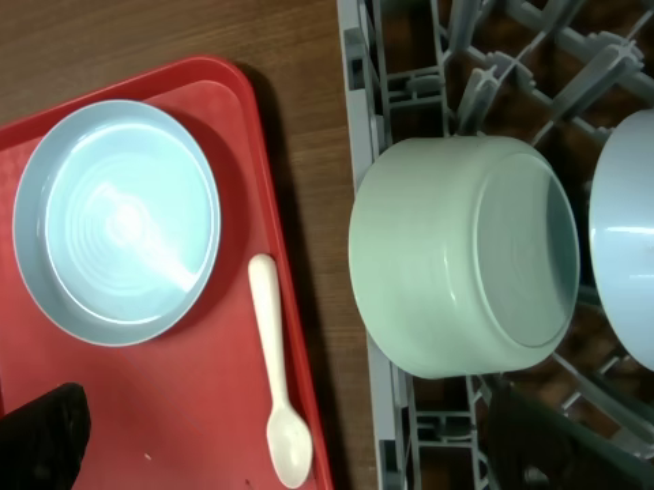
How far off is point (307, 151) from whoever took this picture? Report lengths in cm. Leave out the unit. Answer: 31
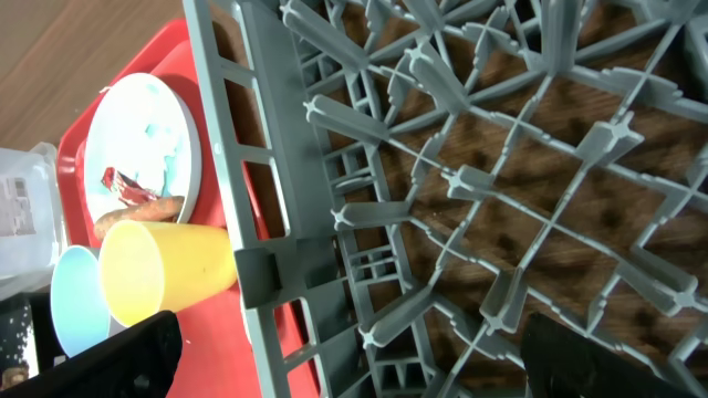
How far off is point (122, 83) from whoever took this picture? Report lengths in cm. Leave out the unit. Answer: 37
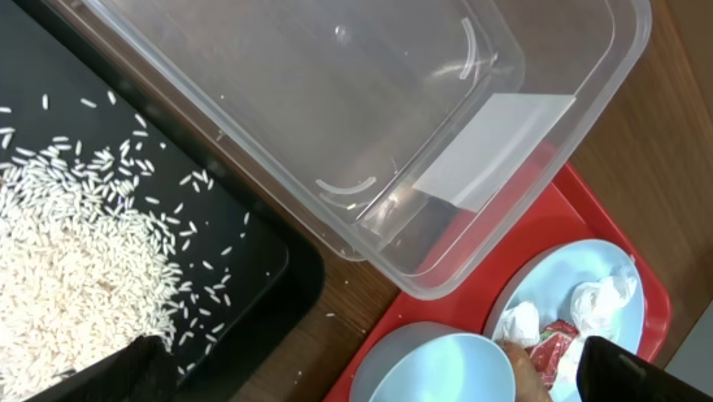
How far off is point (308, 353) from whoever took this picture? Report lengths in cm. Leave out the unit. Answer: 28
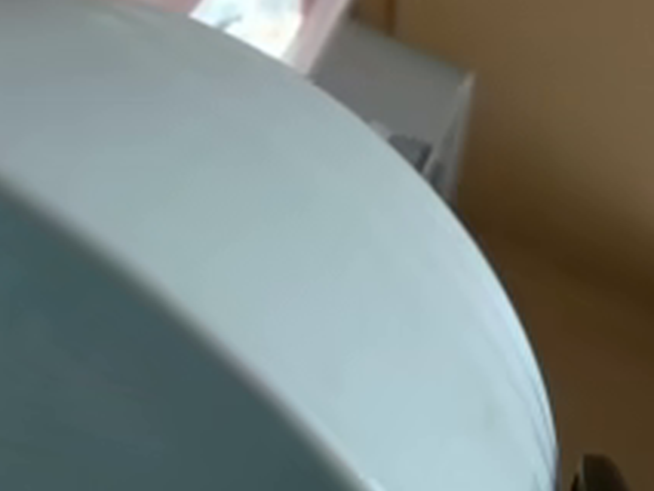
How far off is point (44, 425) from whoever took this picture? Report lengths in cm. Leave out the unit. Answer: 13
